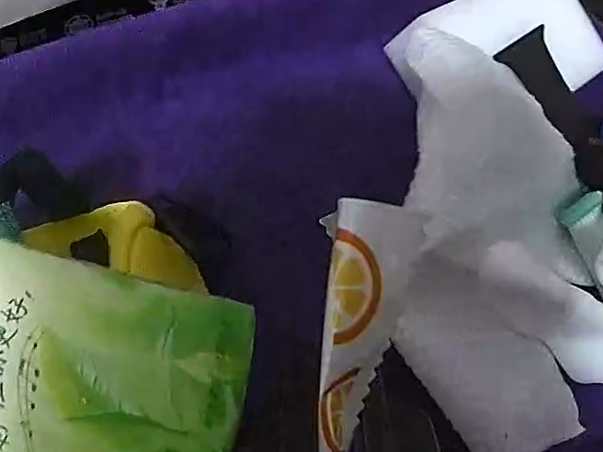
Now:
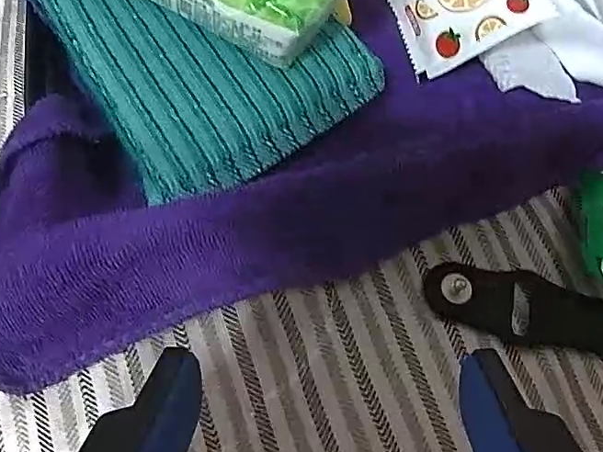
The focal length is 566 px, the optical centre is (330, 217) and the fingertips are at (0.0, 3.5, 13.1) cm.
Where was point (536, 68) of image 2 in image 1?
[529, 399]
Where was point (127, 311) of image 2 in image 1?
out of view
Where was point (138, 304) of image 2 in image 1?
out of view
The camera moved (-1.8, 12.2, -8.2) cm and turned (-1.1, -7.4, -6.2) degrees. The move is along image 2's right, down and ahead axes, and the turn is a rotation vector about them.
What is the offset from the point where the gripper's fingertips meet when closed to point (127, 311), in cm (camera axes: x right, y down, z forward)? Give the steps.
In image 1: out of view, so can't triangulate
Depth ~ 14.9 cm
Right of the camera ~ -5.7 cm
Down from the camera ~ 2.6 cm
From the fingertips = (right, down, depth) - fingertips = (-5.7, 2.6, 14.9) - (0.0, 3.5, 13.1) = (-5.7, -0.9, 1.8) cm
Would the fingertips close on that exact spot? no
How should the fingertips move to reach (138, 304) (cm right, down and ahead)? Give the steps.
In image 1: out of view, so can't triangulate
Depth ~ 15.0 cm
Right of the camera ~ -5.4 cm
Down from the camera ~ 2.4 cm
From the fingertips = (right, down, depth) - fingertips = (-5.4, 2.4, 15.0) - (0.0, 3.5, 13.1) = (-5.4, -1.1, 1.9) cm
Would the fingertips close on that exact spot? no
